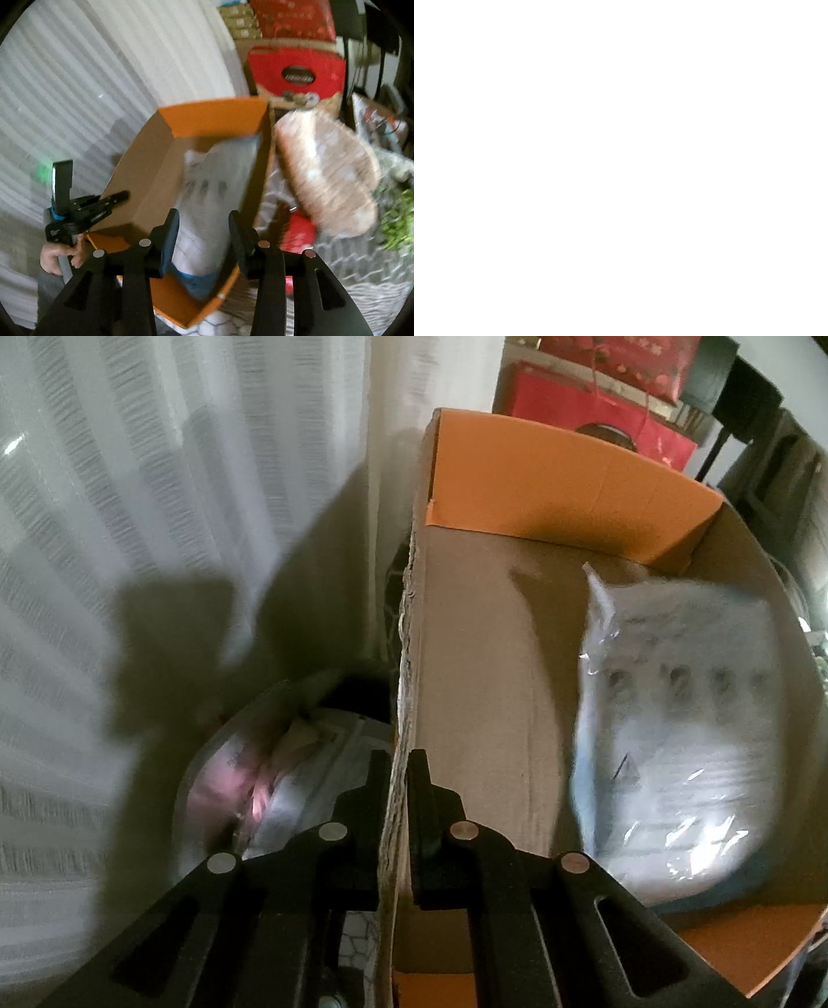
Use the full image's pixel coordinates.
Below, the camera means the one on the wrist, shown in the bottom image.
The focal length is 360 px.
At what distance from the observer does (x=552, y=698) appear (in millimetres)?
188

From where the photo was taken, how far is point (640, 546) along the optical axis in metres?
0.234

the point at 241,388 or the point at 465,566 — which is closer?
the point at 241,388

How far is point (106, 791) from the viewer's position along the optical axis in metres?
0.178

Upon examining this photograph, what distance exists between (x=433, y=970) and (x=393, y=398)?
32.0cm

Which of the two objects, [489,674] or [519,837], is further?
[489,674]

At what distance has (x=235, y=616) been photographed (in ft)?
0.815

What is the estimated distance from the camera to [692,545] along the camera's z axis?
0.219 m

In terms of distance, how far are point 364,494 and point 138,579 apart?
0.579 ft

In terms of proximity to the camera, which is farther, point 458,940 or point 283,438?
point 283,438

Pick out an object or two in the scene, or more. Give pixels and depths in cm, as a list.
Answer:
- white plastic packet [685, 726]: 14.8 cm
- orange cardboard box [568, 471]: 19.1 cm

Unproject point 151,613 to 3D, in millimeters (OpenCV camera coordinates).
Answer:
(-164, -37, 178)

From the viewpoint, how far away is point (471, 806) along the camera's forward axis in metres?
0.160

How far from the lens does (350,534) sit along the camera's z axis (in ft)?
0.898

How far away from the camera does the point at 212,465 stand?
162 mm

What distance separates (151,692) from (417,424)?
269mm

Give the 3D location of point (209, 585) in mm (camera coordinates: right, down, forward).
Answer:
(-133, -57, 202)

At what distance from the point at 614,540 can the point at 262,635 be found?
30.8 cm
